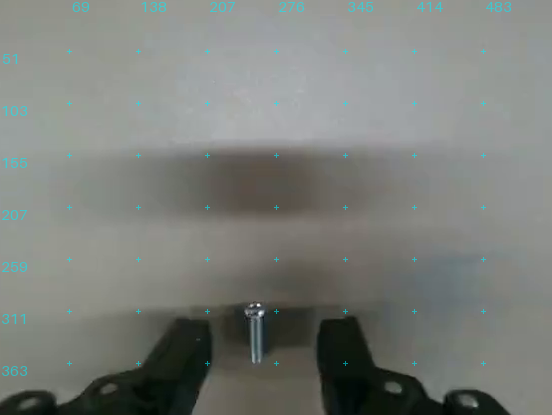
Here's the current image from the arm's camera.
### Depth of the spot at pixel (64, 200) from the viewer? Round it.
17 centimeters

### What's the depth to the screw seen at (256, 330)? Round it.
17 centimeters

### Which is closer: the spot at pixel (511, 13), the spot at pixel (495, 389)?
The spot at pixel (511, 13)

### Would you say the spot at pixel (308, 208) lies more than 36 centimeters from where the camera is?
No

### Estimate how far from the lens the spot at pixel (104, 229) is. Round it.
17 centimeters

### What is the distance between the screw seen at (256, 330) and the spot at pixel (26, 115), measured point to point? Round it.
13 centimeters

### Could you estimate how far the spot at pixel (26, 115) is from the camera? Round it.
16 centimeters

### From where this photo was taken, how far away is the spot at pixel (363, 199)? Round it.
16 centimeters

